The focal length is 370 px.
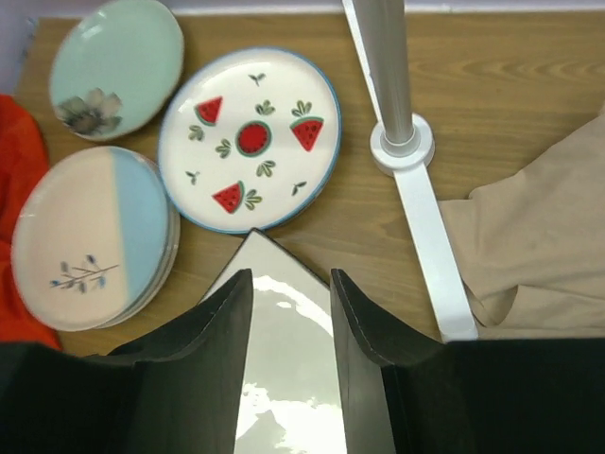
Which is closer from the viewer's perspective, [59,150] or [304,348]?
[304,348]

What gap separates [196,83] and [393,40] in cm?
29.1

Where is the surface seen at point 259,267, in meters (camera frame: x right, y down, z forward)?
(-0.041, 0.034, 0.334)

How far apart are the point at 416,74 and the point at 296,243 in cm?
21.4

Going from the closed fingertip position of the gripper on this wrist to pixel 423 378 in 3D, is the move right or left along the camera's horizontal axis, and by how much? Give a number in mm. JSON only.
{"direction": "right", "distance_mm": 20}

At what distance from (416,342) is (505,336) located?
0.286 m

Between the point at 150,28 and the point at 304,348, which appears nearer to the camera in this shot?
the point at 304,348

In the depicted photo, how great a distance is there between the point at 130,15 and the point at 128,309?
0.372m

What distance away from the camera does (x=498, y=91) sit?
35.6 centimetres

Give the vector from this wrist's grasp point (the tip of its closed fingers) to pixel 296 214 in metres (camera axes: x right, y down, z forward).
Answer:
(-0.002, -0.034, 0.212)

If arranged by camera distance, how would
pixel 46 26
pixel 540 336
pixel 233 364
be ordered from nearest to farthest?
pixel 233 364 → pixel 540 336 → pixel 46 26

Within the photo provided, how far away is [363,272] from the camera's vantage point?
356mm

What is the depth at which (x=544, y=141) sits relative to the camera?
1.104ft

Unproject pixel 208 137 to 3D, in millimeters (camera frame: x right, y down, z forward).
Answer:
(-107, -101, 410)

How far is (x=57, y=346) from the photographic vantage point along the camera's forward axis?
42.3 cm

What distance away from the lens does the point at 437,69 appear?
37.6 centimetres

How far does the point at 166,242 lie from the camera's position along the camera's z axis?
0.385 metres

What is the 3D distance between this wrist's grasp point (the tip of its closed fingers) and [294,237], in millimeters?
232

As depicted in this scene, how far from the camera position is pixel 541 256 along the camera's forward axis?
30.4 cm

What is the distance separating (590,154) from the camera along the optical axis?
290 mm

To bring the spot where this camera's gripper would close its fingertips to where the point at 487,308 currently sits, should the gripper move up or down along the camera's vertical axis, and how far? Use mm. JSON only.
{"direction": "down", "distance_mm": 48}

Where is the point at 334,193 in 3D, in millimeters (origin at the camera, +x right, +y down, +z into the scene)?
(30, -36, 379)

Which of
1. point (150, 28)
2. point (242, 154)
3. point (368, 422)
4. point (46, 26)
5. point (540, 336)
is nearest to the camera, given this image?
point (368, 422)

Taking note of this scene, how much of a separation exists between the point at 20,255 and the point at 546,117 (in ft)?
1.888

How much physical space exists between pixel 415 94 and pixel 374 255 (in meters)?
0.170

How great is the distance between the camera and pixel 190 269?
0.404m

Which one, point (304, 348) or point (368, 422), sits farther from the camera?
point (304, 348)
